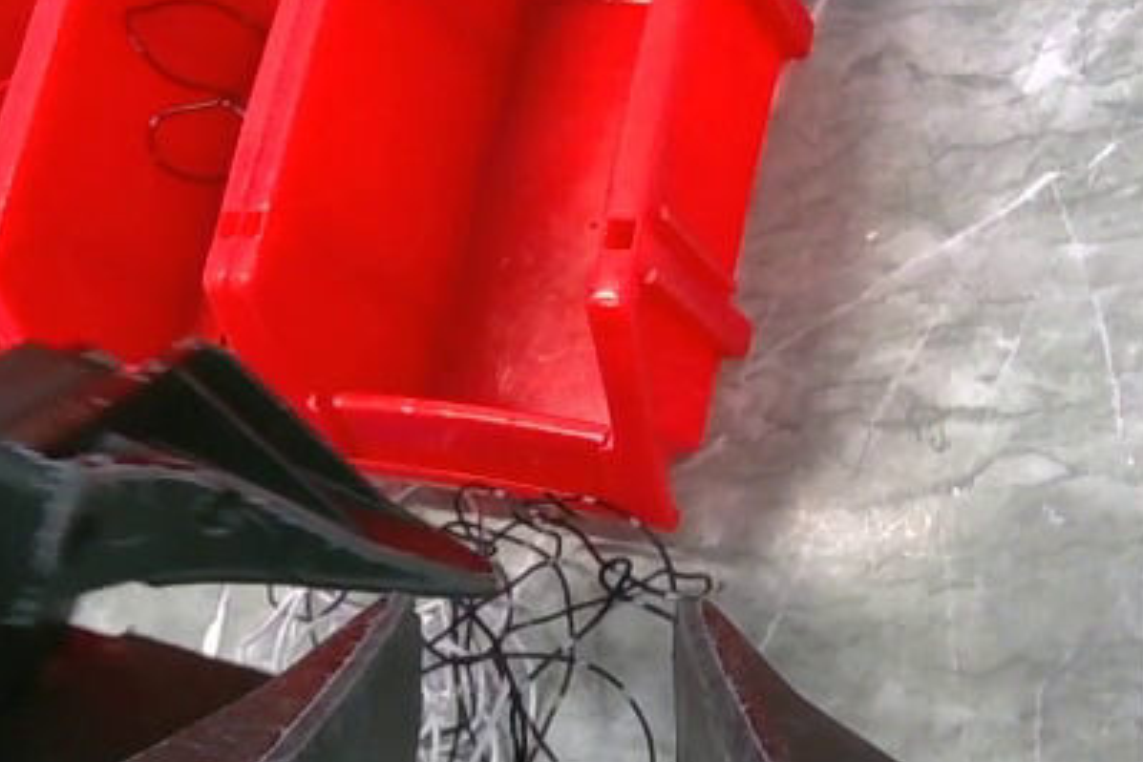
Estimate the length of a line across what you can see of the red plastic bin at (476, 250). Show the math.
Physical size: about 12.8 cm
Edge pixels: (286, 81), (752, 176)
Size in pixels = sqrt((752 - 286)^2 + (176 - 81)^2) = 476 px
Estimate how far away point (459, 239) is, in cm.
36.2
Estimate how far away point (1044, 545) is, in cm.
26.3
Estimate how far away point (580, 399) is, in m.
0.330
